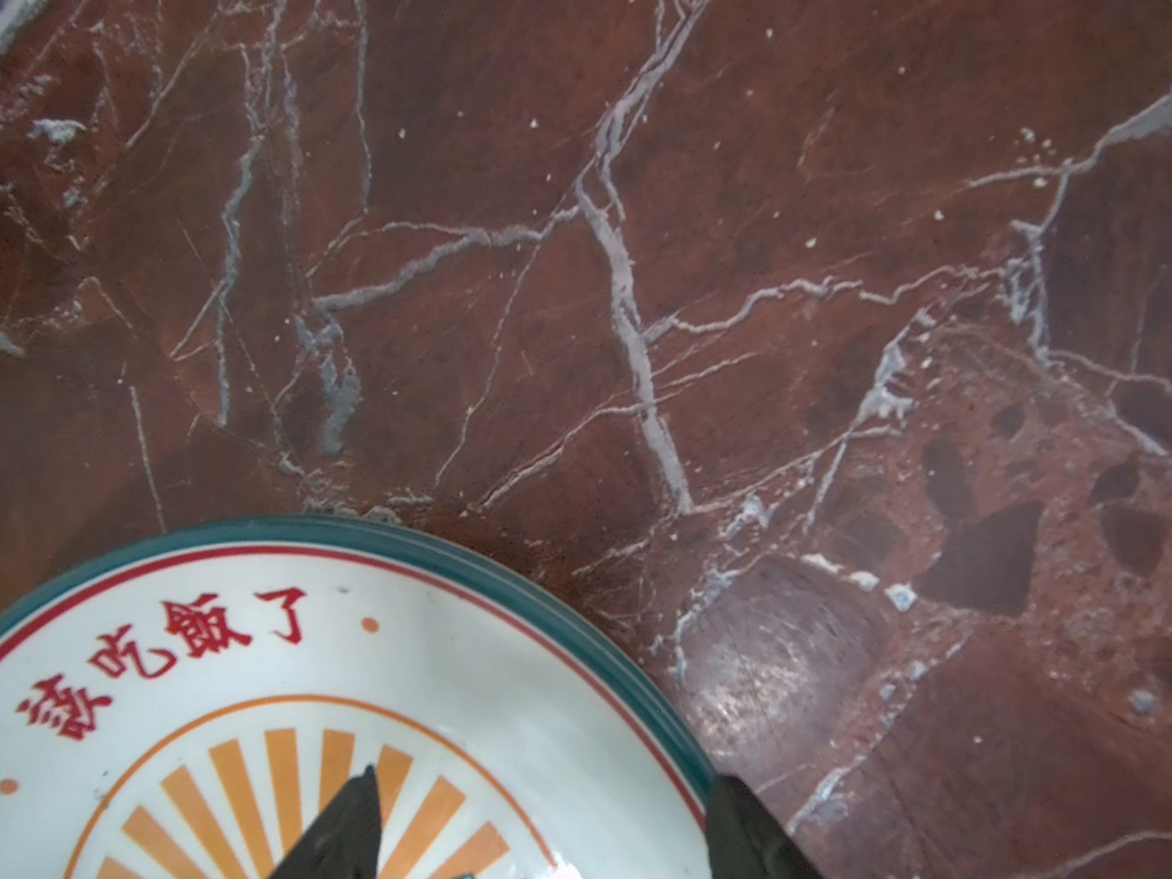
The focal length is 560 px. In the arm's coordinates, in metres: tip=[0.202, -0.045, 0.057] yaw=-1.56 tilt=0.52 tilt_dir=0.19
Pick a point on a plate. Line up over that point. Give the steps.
Plate: at (125, 748)
Where the gripper would land: (540, 759)
Offset right in the image: about -0.094 m
Offset up in the image: about -0.003 m
Image right, in the arm's axes = (cos(yaw), sin(yaw)) = (cos(-1.56), sin(-1.56)) = (0.011, -1.000)
Image up, in the arm's axes = (-sin(yaw), cos(yaw)) = (1.000, 0.011)
Move = offset right * image right + offset up * image up = -0.094 * (0.011, -1.000) + (-0.003) * (1.000, 0.011) = (-0.004, 0.094) m
Goal = tip + move = (0.202, -0.045) + (-0.004, 0.094) = (0.198, 0.049) m
Distance to move = sqrt((-0.004)^2 + 0.094^2) = 0.094 m
Already lined up (within 0.02 m)? 0.094 >= 0.02, so no
